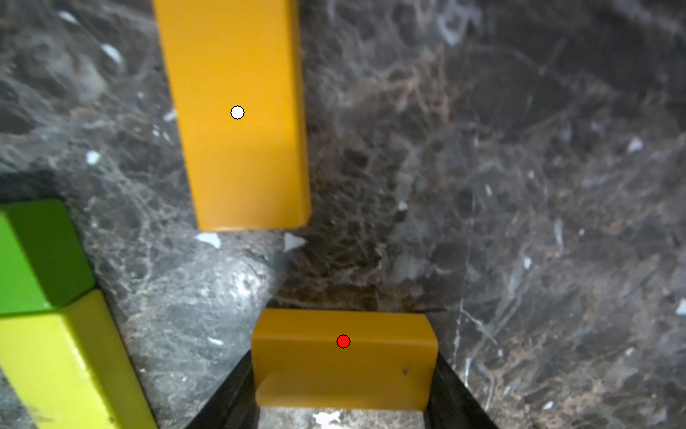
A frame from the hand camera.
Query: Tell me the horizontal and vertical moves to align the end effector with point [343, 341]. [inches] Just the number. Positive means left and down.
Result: +0.0, -0.8
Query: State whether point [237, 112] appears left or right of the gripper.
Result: left
